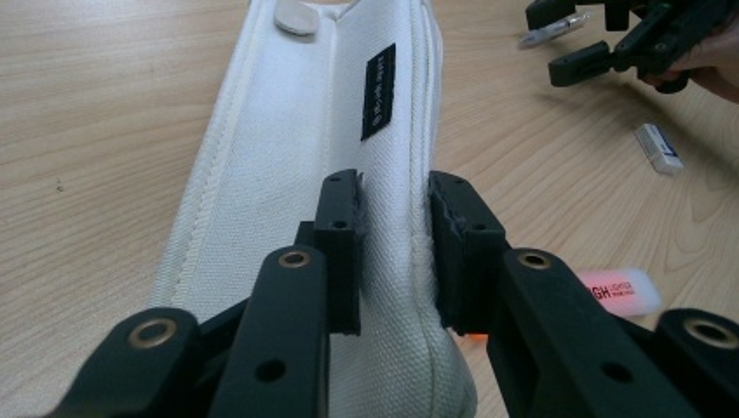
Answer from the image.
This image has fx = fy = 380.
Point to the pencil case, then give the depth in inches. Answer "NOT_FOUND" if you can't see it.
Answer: <288, 164>, 7.3 inches
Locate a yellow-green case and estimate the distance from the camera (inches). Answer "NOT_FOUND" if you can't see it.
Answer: NOT_FOUND
